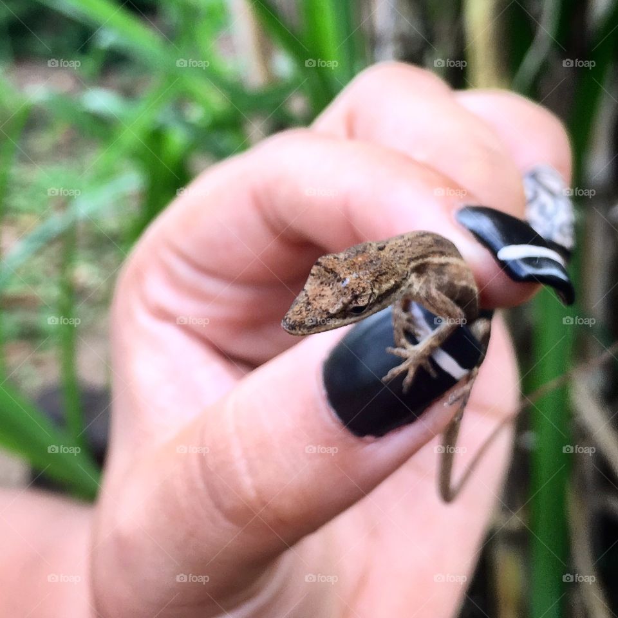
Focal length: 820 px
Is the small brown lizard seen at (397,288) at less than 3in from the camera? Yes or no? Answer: no
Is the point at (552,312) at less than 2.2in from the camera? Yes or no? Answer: no
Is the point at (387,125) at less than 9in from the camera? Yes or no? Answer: yes
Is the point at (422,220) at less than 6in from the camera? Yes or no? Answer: yes
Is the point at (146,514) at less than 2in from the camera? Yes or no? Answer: no
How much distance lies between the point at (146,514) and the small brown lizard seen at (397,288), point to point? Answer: 3.8cm
